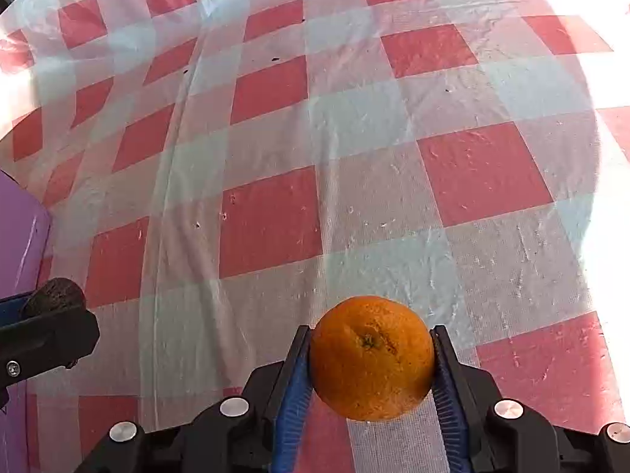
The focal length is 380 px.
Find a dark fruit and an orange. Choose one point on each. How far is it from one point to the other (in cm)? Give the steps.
Dark fruit: at (55, 298), depth ≈ 9.9 cm
Orange: at (371, 359), depth ≈ 9.4 cm
Offset across the image ≈ 11.5 cm
Depth offset = 9.9 - 9.4 = 0.5 cm
Straight-line distance = √(offset across the image² + depth offset²) = √(11.5² + 0.5²) = 11.5 cm
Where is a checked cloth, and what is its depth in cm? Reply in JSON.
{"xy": [492, 169], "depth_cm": 17.9}
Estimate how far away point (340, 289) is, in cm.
16.5
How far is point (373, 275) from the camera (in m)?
0.165
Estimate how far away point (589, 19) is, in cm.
22.8
